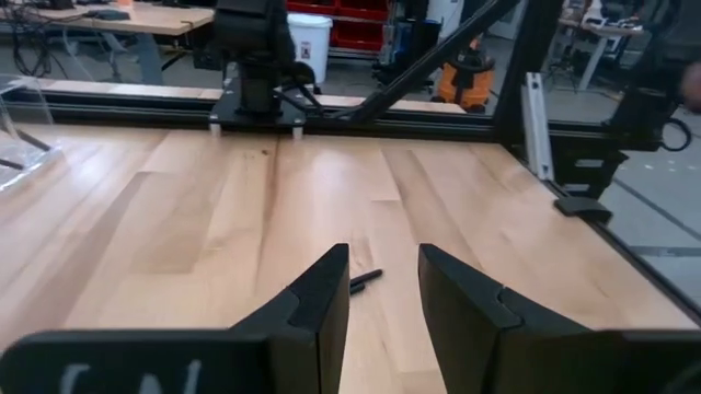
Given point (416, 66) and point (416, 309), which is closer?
point (416, 309)

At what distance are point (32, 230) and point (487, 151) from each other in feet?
1.721

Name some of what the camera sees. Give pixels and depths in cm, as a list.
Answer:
- loose brush (367, 278): 27.6 cm

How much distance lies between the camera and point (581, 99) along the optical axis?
3.652 meters

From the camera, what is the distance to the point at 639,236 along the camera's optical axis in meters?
1.871

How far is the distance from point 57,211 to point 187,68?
2725 mm

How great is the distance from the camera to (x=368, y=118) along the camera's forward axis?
0.508m

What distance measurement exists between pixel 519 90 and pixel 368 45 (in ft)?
11.154

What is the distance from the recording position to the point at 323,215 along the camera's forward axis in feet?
1.132

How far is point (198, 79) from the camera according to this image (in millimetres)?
2388

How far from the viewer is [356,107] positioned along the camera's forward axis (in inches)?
20.10

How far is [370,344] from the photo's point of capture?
23.0cm

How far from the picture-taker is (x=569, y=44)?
157.95 inches

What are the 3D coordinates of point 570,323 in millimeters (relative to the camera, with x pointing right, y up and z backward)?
(38, -21, -61)

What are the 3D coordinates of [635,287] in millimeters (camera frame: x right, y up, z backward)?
(243, -75, -302)

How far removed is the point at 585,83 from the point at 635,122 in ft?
13.472

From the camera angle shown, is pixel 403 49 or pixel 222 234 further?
pixel 403 49

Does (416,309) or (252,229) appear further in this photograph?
(252,229)
